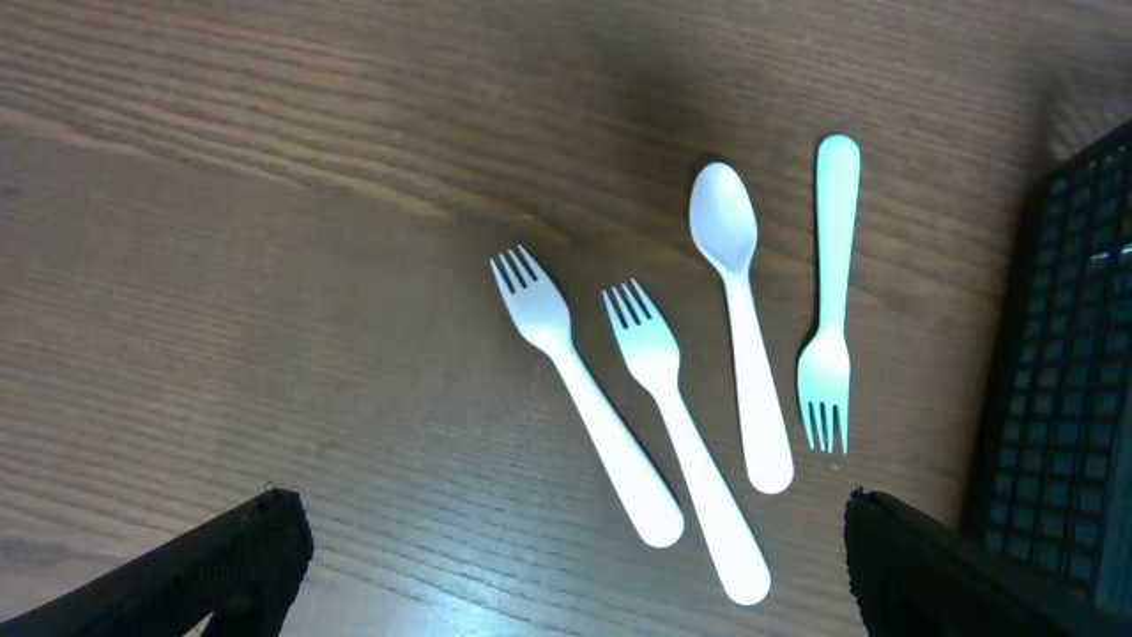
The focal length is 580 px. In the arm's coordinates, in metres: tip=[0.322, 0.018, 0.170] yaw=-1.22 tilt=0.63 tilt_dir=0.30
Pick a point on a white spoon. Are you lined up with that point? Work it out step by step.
White spoon: at (726, 230)
Where the gripper would land if lowered vertically: (551, 455)
Gap right in the picture ≈ 0.085 m
Gap up in the picture ≈ 0.111 m
Picture right, in the arm's axes = (cos(yaw), sin(yaw)) = (cos(-1.22), sin(-1.22)) = (0.344, -0.939)
Picture up, in the arm's axes = (-sin(yaw), cos(yaw)) = (0.939, 0.344)
Move = gap right × picture right + gap up × picture up = 0.085 × (0.344, -0.939) + 0.111 × (0.939, 0.344) = (0.133, -0.042) m
Target = tip + move = (0.322, 0.018) + (0.133, -0.042) = (0.455, -0.024) m
Distance to move = √(0.133² + (-0.042)²) = 0.139 m
Lined up (within 0.02 m)? 0.139 ≥ 0.02, so no
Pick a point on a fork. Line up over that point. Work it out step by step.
Fork: at (646, 342)
Where the gripper would land if lowered vertically: (551, 455)
Gap right in the picture ≈ 0.044 m
Gap up in the picture ≈ 0.054 m
Picture right, in the arm's axes = (cos(yaw), sin(yaw)) = (cos(-1.22), sin(-1.22)) = (0.344, -0.939)
Picture up, in the arm's axes = (-sin(yaw), cos(yaw)) = (0.939, 0.344)
Move = gap right × picture right + gap up × picture up = 0.044 × (0.344, -0.939) + 0.054 × (0.939, 0.344) = (0.066, -0.023) m
Target = tip + move = (0.322, 0.018) + (0.066, -0.023) = (0.388, -0.005) m
Distance to move = √(0.066² + (-0.023)²) = 0.070 m
Lined up before the move (within 0.02 m)? 0.070 ≥ 0.02, so no
